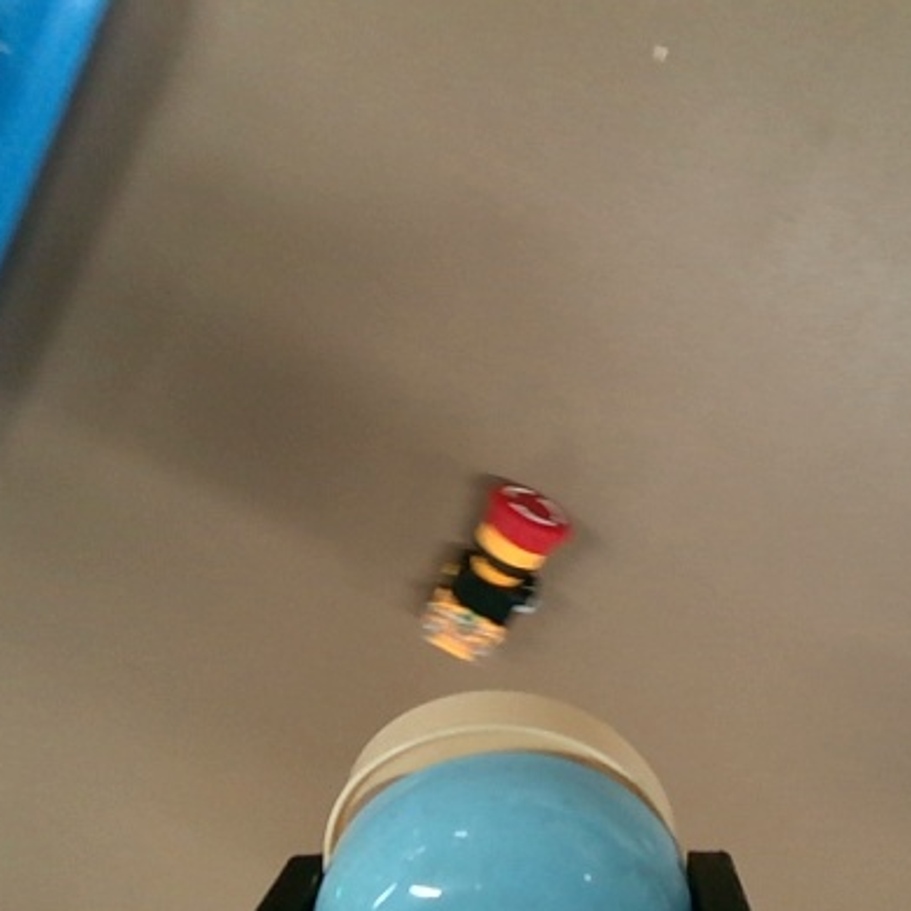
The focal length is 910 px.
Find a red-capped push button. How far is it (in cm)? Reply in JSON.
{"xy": [491, 571], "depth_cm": 39.4}
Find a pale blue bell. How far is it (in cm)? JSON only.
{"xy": [505, 900], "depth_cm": 11.9}
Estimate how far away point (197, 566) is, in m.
0.423
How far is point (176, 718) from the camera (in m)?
0.452
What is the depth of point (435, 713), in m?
0.145
